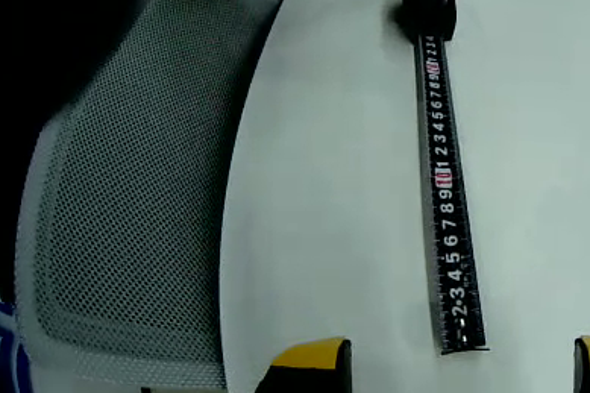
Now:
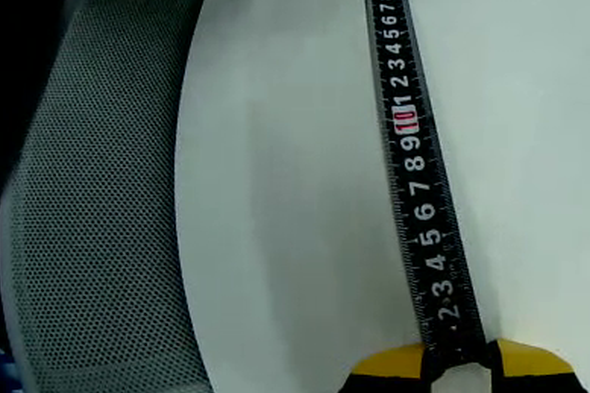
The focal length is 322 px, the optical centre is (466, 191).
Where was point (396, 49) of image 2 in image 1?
[440, 127]
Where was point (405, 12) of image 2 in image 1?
[449, 100]
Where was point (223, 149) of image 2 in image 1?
[274, 170]
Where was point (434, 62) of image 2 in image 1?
[464, 141]
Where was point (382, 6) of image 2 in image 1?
[432, 93]
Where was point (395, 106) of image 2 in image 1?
[437, 168]
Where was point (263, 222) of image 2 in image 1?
[306, 237]
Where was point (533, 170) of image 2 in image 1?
[528, 228]
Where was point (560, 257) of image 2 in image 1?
[543, 292]
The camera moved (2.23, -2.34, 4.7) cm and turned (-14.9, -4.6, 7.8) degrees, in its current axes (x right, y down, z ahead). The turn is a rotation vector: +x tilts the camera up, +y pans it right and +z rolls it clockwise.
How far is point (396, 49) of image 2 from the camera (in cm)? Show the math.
Same point in image 1: (440, 127)
Lens distortion: too large to triangulate
Estimated depth ≈ 14.3 cm
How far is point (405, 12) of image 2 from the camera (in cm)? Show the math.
Same point in image 1: (449, 100)
Lens distortion: too large to triangulate
Estimated depth ≈ 14.8 cm
